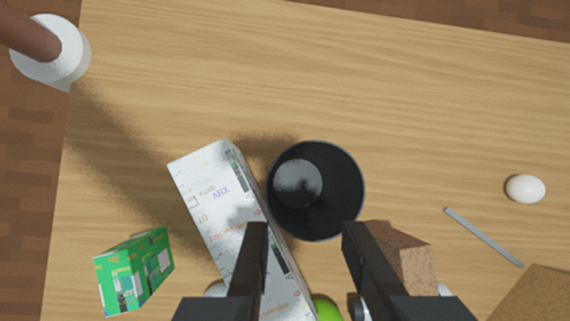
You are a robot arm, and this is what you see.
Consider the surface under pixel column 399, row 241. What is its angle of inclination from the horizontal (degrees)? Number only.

90

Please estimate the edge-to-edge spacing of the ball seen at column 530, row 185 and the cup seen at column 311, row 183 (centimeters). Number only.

27.5

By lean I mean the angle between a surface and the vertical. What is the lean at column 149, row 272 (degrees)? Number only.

0

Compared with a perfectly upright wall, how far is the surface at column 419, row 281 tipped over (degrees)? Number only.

90

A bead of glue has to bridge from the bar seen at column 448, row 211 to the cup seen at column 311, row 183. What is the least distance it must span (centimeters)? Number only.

18.5

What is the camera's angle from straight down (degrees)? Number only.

5

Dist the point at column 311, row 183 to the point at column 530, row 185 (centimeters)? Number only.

31.3

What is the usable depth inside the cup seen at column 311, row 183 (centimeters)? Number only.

12.8

